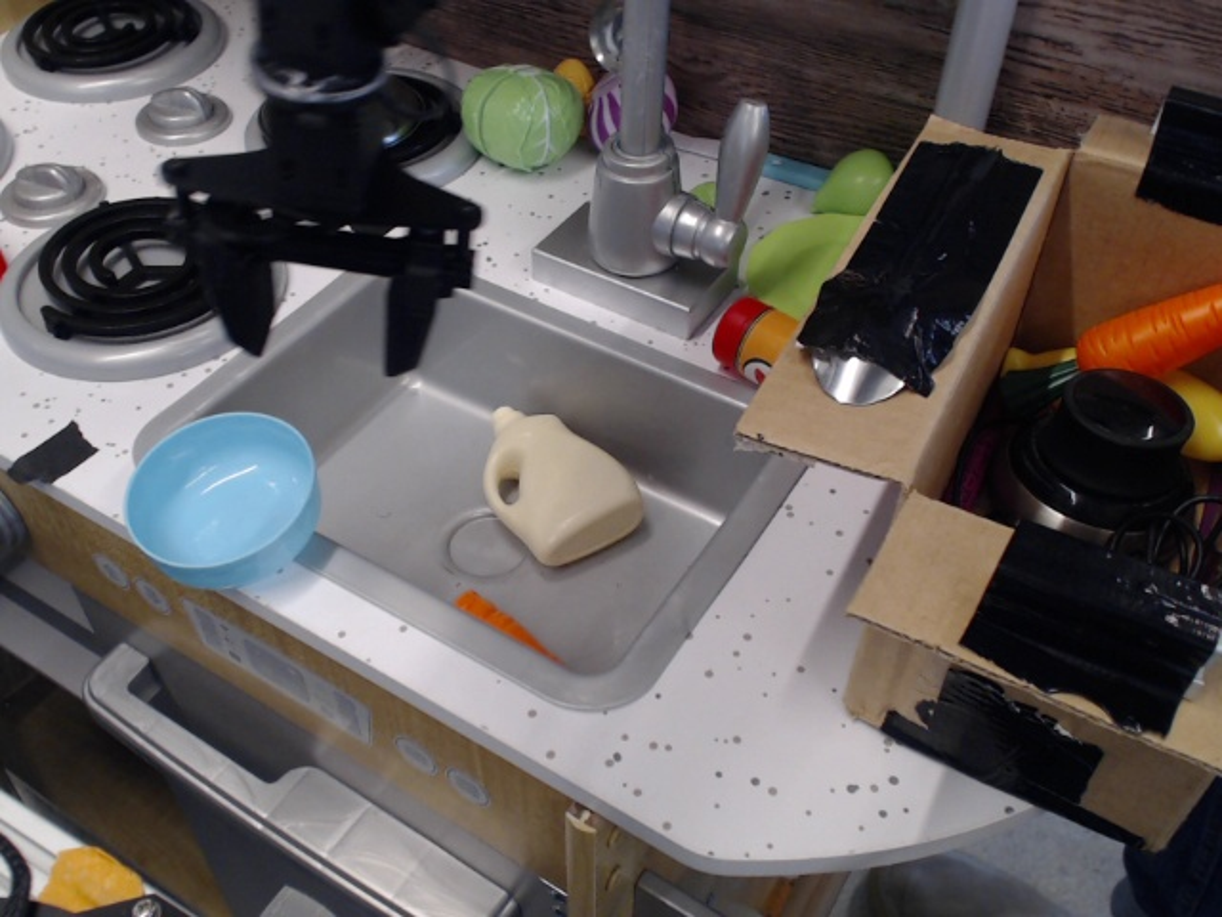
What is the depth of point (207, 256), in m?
0.382
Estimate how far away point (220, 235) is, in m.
0.377
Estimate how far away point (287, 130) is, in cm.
34.9
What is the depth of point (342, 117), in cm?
34.4
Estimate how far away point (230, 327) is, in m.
0.406
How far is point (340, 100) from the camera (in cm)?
33.4
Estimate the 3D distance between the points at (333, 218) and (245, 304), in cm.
5.1
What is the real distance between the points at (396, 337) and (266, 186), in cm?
6.5
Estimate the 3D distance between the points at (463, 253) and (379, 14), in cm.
8.8
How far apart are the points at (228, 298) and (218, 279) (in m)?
0.008
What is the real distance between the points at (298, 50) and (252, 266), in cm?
9.1
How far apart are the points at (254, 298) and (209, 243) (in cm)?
3.3
